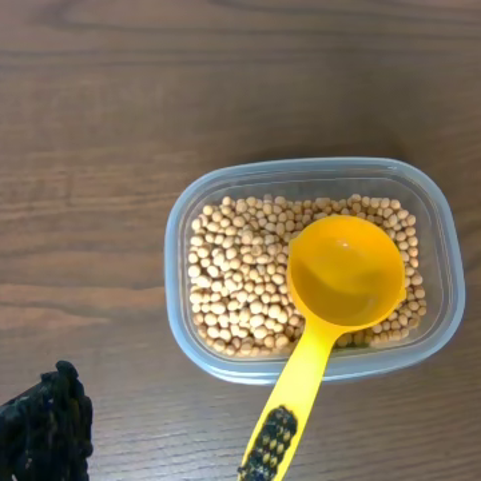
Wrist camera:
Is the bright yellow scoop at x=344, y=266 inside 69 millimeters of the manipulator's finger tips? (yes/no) no
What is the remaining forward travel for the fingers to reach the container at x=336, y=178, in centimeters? Roughly 17.7 centimeters.
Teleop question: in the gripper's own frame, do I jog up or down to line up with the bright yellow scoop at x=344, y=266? You'd move down.
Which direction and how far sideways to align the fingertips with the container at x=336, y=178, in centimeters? Roughly 2.7 centimeters right for the container at x=336, y=178.
